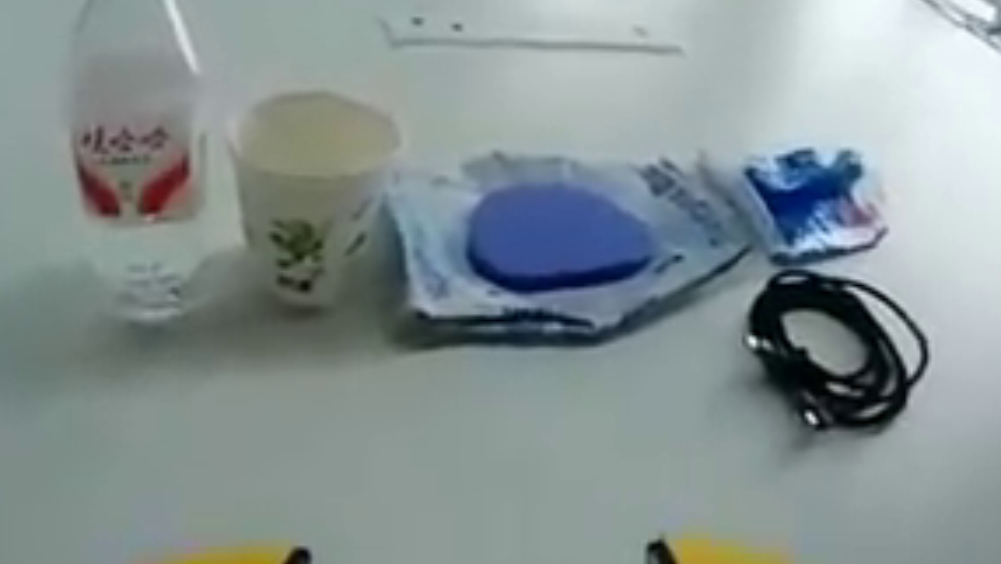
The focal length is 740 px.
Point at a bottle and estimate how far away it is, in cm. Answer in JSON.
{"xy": [134, 75], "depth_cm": 23.6}
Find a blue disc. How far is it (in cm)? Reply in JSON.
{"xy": [540, 239], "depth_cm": 38.5}
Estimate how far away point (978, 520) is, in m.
0.299
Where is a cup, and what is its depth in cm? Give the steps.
Pixel: (313, 152)
Edge pixels: (274, 293), (328, 93)
Span in pixels = √((328 - 274)² + (293 - 93)²) = 207 px
Actual span ≈ 9.4 cm
Depth = focal length × actual span / span in pixels = 740 × 9.4 / 207 = 33.6 cm
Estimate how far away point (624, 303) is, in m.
0.373
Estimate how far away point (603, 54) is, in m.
0.644
